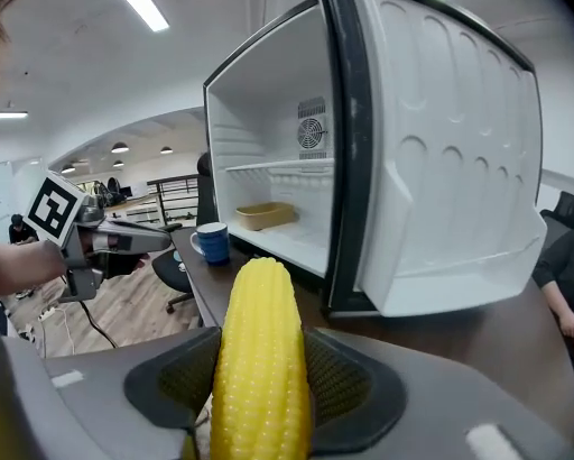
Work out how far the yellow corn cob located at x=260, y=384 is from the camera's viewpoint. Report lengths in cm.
Roughly 7.0 cm.
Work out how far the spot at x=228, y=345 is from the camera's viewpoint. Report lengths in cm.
Roughly 8.6 cm.
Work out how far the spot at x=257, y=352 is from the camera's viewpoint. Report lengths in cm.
Roughly 8.3 cm.
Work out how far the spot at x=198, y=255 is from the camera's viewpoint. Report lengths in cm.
Roughly 43.0 cm.
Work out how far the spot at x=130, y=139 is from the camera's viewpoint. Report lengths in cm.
Roughly 298.0 cm.
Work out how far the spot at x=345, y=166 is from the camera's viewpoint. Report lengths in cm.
Roughly 16.2 cm.
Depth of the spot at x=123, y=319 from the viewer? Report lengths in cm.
Roughly 86.1 cm.
